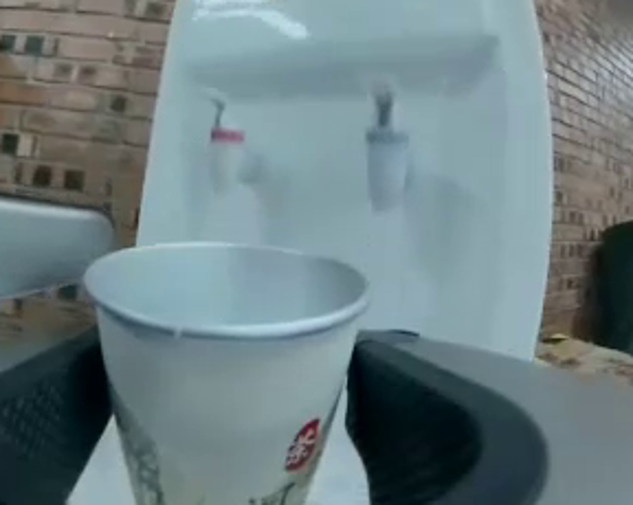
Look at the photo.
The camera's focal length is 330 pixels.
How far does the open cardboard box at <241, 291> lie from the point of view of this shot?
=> I can't find the open cardboard box in this picture.
What is the distance between the camera and the point at <341, 93>?
=> 8.9in
Locate any taps with one point.
=> <387, 137>
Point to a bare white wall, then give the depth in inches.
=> This image doesn't seem to have a bare white wall in it.
Which is farther away in this picture, the point at <247, 47> or the upright white paper cup at <227, 383>?
=> the point at <247, 47>
